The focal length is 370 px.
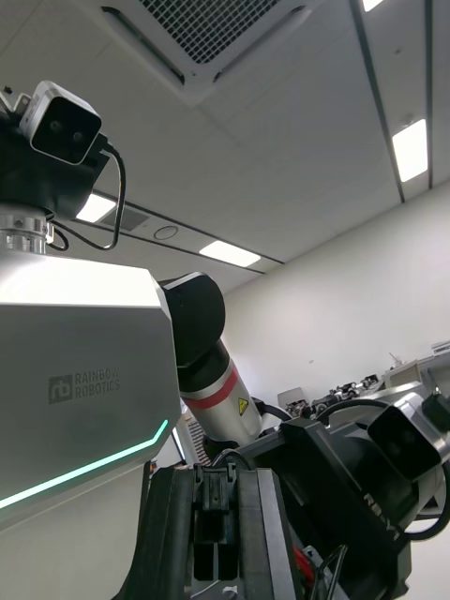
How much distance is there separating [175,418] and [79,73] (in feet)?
5.926

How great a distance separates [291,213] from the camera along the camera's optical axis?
3.823 m

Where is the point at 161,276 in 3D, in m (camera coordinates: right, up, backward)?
(-0.680, 0.292, -4.329)

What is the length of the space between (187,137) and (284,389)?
3.801m

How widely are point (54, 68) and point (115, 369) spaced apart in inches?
69.89

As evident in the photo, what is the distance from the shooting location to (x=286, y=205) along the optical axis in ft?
11.901

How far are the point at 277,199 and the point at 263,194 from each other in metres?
0.211

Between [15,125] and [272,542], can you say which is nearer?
[272,542]

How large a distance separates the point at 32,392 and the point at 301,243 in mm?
4731

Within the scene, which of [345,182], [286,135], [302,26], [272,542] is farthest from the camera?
[345,182]

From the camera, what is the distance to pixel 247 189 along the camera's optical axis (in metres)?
3.096

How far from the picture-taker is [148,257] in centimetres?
371.4

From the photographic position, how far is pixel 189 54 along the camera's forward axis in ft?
5.488

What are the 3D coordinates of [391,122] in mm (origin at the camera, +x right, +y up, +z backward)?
(1332, 1389, -2833)

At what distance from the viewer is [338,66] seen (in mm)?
2106

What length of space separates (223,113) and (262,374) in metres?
3.891

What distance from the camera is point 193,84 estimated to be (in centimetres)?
183.1

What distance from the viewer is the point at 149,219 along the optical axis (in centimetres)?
305.3

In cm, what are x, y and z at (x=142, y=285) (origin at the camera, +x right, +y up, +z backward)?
(-6.6, 1.3, -31.5)

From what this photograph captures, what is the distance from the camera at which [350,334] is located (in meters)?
4.729

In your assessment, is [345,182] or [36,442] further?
[345,182]

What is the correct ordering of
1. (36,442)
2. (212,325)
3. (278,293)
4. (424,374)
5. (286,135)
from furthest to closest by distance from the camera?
(278,293) → (424,374) → (286,135) → (212,325) → (36,442)

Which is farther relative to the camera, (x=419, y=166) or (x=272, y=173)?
(x=419, y=166)
